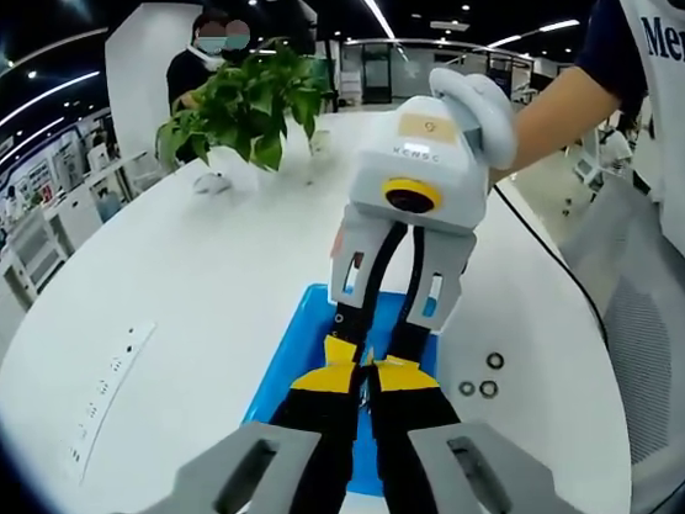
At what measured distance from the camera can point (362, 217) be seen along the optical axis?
0.537 feet

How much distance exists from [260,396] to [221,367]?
10.0cm

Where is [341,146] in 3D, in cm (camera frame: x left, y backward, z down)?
(0.6, -81.4, -37.0)

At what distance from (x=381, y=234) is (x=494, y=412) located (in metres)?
0.187

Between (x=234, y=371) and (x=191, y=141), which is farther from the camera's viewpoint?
(x=191, y=141)

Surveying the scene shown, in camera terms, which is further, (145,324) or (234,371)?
(145,324)

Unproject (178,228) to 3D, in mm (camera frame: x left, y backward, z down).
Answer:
(361, -484, -57)

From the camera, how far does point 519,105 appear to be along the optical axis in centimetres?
342.9

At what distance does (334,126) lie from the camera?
3.704ft

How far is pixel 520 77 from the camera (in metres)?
3.901

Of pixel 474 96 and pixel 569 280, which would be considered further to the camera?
pixel 569 280

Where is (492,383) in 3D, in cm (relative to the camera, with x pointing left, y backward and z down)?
(-13.6, -19.2, 12.1)

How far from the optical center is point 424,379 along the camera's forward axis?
0.090 meters

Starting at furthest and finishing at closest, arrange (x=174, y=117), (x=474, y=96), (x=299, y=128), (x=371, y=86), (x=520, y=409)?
1. (x=371, y=86)
2. (x=299, y=128)
3. (x=174, y=117)
4. (x=520, y=409)
5. (x=474, y=96)

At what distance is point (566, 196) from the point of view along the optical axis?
197.3 cm

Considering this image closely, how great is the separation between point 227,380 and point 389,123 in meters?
0.260

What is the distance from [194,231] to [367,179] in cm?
47.4

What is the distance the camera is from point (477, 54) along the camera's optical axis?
13.574 feet

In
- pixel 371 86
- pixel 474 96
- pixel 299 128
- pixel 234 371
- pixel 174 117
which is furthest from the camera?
pixel 371 86

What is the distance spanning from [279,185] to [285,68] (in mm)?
276

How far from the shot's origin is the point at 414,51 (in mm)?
4607

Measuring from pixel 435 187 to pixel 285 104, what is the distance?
47.4cm

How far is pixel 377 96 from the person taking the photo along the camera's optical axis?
18.321 feet
